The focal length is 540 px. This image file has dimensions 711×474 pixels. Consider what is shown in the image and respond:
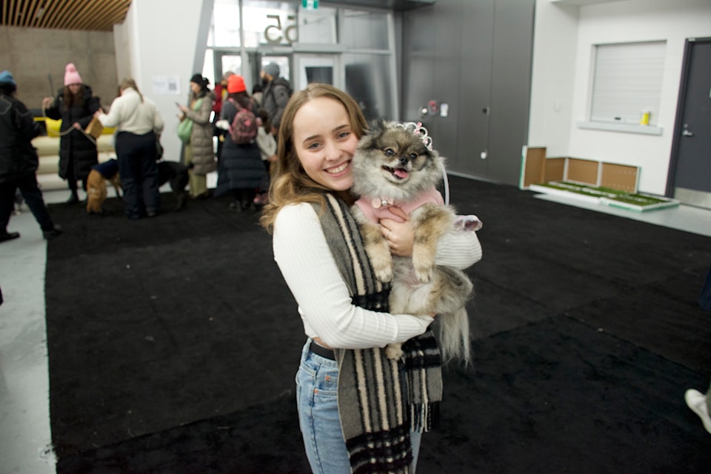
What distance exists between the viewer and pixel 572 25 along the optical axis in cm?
833

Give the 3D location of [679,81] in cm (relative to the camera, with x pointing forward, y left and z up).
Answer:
(718, -427, 205)

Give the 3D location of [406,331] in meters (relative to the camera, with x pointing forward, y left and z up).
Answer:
(1.24, -0.12, -0.21)

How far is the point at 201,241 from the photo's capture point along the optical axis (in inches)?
225

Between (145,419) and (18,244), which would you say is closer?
(145,419)

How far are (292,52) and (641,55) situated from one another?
19.1 feet

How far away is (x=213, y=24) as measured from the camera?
30.7ft

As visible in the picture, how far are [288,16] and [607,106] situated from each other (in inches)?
225

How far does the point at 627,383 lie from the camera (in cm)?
298

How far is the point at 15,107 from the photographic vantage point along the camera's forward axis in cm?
524

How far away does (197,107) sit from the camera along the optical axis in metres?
7.05

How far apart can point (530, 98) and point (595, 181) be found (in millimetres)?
1665

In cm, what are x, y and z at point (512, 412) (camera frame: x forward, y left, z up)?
(273, -79, -88)

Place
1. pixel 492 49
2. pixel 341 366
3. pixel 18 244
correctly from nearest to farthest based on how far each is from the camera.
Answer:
pixel 341 366, pixel 18 244, pixel 492 49

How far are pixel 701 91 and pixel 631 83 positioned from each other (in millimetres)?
1021

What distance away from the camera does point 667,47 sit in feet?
23.8

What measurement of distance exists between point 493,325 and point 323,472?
8.22ft

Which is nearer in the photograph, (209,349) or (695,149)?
(209,349)

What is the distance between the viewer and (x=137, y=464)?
2.37 m

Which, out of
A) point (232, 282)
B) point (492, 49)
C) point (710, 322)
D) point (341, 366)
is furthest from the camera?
point (492, 49)

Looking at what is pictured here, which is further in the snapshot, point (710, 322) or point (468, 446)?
point (710, 322)

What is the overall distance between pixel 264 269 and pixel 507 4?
613cm

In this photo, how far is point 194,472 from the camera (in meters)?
2.33
